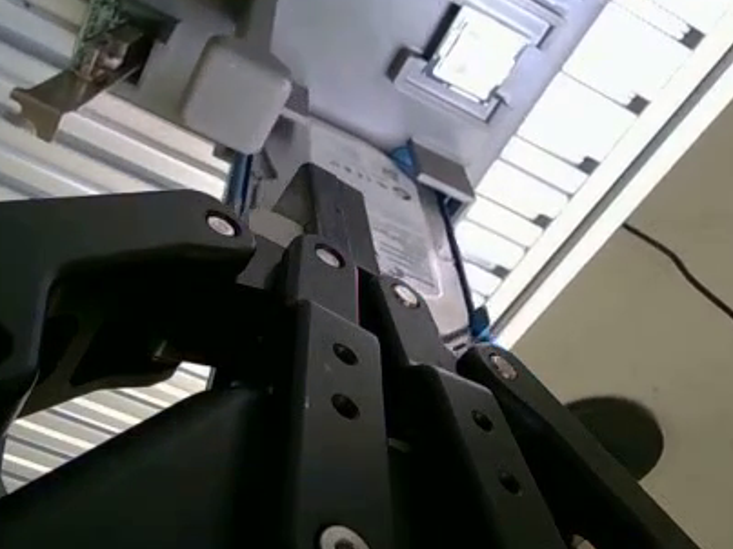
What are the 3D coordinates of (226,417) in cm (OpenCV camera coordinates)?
(-1.6, 1.6, 8.3)

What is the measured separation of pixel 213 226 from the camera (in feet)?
0.356

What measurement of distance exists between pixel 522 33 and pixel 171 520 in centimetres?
31.7

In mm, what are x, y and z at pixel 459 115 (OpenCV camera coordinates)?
(46, -80, 362)

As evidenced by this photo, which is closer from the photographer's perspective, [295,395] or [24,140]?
[295,395]

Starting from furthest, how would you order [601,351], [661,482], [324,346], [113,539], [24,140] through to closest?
[661,482]
[601,351]
[24,140]
[324,346]
[113,539]

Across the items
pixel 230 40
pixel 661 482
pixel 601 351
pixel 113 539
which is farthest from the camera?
pixel 661 482

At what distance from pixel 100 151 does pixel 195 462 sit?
33.3 cm

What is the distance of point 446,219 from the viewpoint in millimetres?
349

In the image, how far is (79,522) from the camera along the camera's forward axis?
61 mm

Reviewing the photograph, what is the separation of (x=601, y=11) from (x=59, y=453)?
0.442 metres

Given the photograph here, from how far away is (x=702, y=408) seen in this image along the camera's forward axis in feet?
5.582

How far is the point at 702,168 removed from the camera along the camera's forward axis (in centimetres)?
133.4

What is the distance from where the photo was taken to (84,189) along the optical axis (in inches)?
15.08

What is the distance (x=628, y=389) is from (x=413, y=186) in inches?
56.30

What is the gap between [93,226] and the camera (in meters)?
0.091

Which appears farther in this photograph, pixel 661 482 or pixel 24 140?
pixel 661 482

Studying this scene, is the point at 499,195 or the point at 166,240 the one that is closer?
the point at 166,240

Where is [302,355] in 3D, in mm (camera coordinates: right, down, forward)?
(-8, 10, 87)

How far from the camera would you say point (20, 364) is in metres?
0.066

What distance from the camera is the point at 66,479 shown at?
6.4 centimetres

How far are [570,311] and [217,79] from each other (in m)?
1.380

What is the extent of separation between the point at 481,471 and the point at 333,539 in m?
0.025
